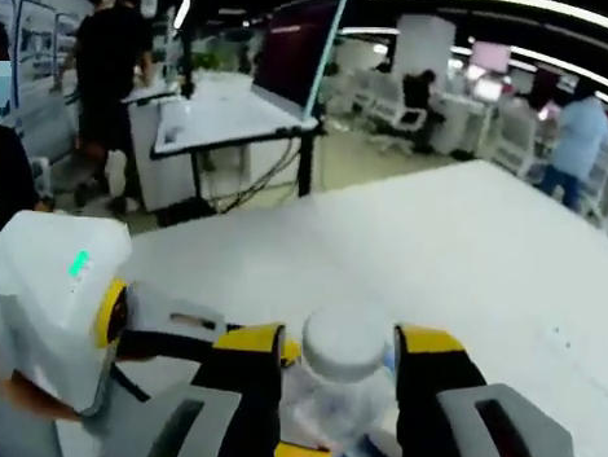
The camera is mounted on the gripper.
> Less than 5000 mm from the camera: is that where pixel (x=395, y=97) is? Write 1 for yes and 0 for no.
1
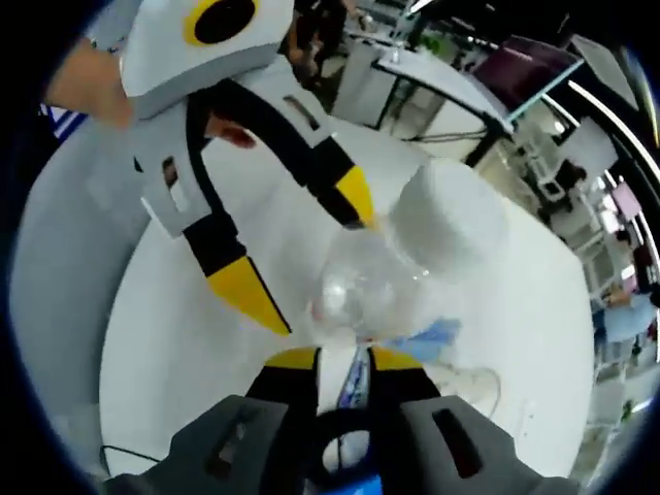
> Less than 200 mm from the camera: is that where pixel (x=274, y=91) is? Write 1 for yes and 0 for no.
1
